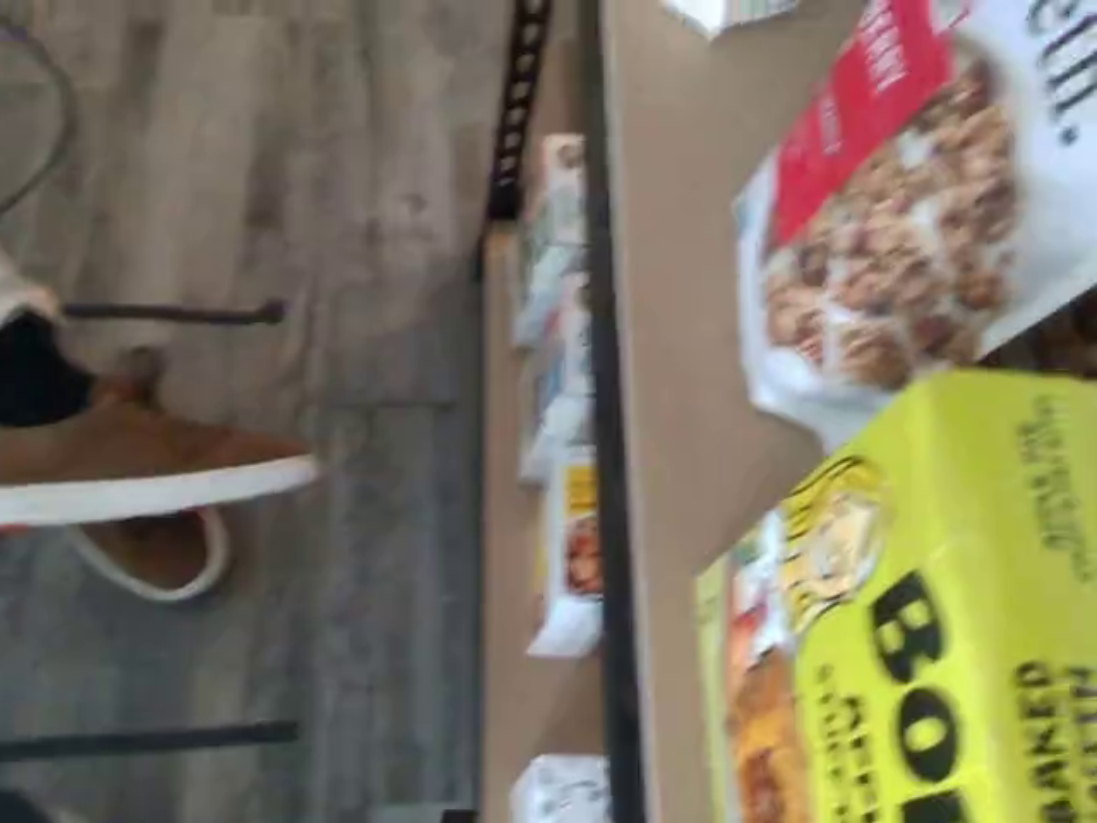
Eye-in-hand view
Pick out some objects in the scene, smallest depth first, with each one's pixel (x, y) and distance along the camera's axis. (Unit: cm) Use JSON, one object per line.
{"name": "yellow snack box", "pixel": [907, 636], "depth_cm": 21.7}
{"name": "white granola bag", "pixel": [935, 199], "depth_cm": 29.8}
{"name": "white food box", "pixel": [568, 563], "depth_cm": 82.3}
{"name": "white food box", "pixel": [556, 378], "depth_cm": 91.2}
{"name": "white food box", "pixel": [556, 218], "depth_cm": 92.9}
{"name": "brown shoe", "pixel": [119, 458], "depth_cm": 93.3}
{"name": "brown shoe", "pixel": [175, 558], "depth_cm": 100.8}

